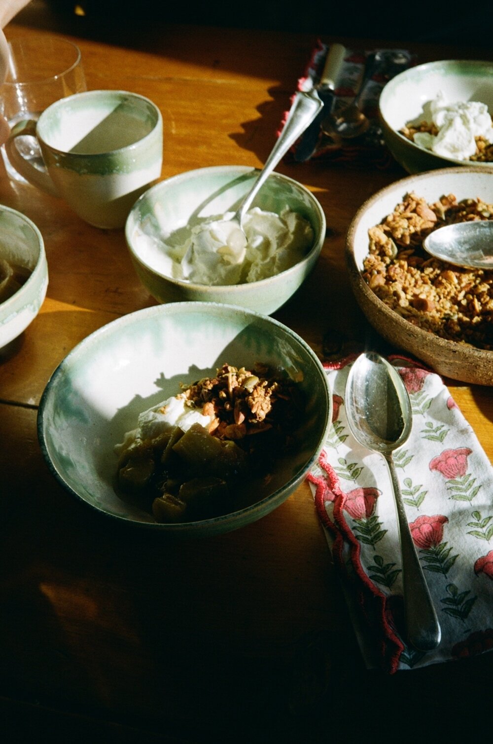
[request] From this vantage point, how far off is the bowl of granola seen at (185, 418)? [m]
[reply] approximately 0.422 metres
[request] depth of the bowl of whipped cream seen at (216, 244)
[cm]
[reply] approximately 49.9 centimetres
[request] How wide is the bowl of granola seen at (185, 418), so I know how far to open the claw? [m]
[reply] approximately 0.163 metres
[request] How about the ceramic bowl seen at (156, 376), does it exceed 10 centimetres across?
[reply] yes
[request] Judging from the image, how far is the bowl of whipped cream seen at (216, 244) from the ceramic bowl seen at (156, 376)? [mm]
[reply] approximately 100 millimetres
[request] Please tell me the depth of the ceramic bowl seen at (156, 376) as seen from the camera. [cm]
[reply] approximately 46.1 centimetres
